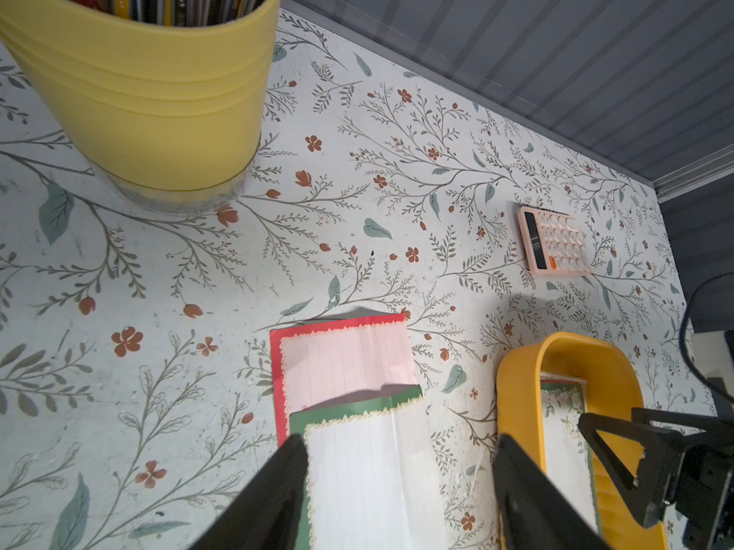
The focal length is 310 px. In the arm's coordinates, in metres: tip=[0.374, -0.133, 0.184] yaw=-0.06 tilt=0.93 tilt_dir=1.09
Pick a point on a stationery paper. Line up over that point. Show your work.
Stationery paper: pixel (332, 360)
Spot straight below the gripper: (294, 418)
Error right in the picture ≈ 0.026 m
Error up in the picture ≈ 0.041 m
Picture right, in the arm's axes = (cos(yaw), sin(yaw)) = (cos(-0.06), sin(-0.06)) = (0.998, -0.060)
Picture up, in the arm's axes = (-sin(yaw), cos(yaw)) = (0.060, 0.998)
Move = error right × picture right + error up × picture up = 0.026 × (0.998, -0.060) + 0.041 × (0.060, 0.998) = (0.028, 0.039) m
Target = tip + move = (0.374, -0.133) + (0.028, 0.039) = (0.402, -0.094) m
Distance to move = √(0.028² + 0.039²) = 0.048 m
Lined up to begin with (within 0.02 m)? 0.048 ≥ 0.02, so no
